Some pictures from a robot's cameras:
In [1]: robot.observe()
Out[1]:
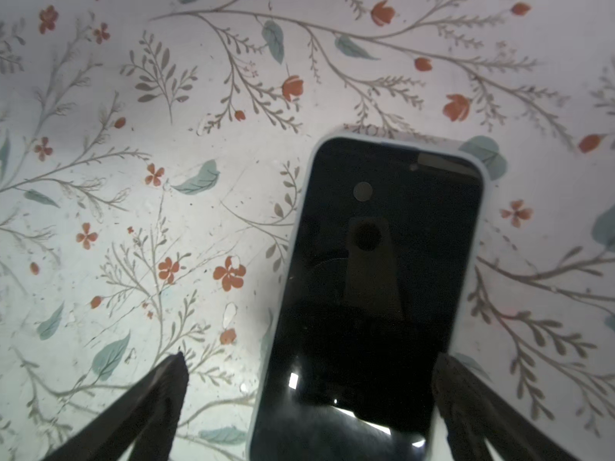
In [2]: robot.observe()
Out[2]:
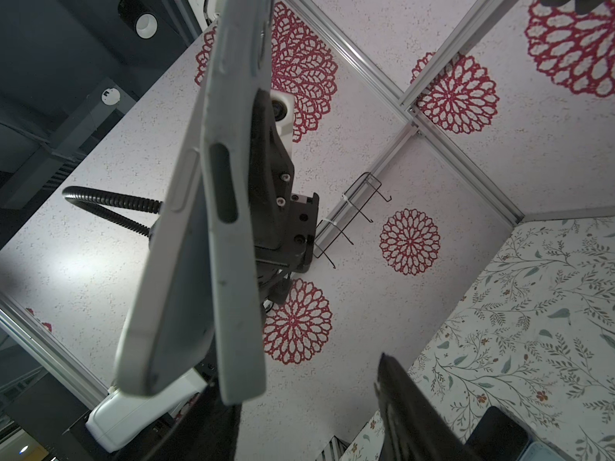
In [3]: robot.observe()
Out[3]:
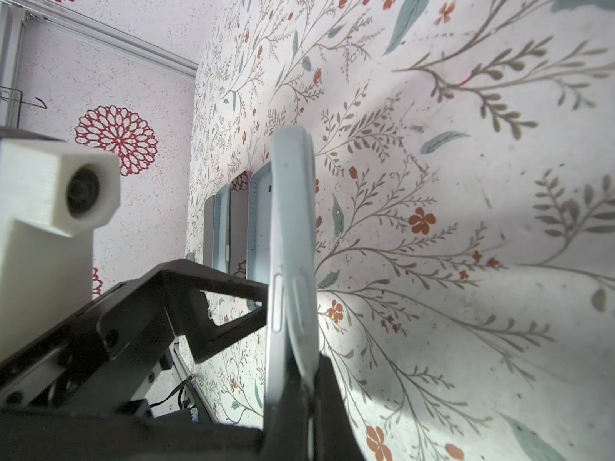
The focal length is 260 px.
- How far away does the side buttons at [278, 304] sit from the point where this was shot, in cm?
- 8.3cm
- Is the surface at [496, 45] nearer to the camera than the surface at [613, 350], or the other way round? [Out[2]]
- the surface at [613, 350]
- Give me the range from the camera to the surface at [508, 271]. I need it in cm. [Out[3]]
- 10.4cm
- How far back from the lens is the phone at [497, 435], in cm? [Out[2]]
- 37.1cm
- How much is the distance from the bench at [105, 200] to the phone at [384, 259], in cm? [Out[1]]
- 15.8cm
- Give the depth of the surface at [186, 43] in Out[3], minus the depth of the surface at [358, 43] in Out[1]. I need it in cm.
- 55.7cm
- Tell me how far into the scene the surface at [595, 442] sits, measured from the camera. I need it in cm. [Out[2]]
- 29.5cm
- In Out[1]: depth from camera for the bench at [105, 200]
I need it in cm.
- 15.1cm
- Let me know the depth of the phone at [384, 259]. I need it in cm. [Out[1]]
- 10.9cm
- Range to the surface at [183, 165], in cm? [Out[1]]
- 14.1cm
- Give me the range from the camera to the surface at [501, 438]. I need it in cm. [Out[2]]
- 36.4cm
